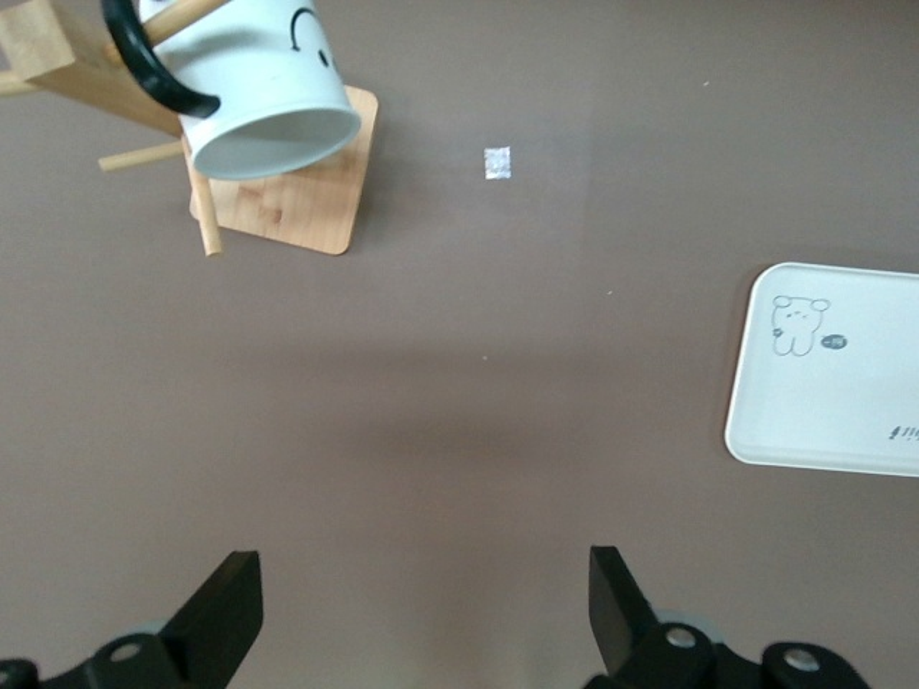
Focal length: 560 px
How much does the wrist need to advance for the fingertips to be even with the cup? I need it in mm. A rough figure will do. Answer in a sentence.
To be level with the cup, the gripper must still advance 120 mm.
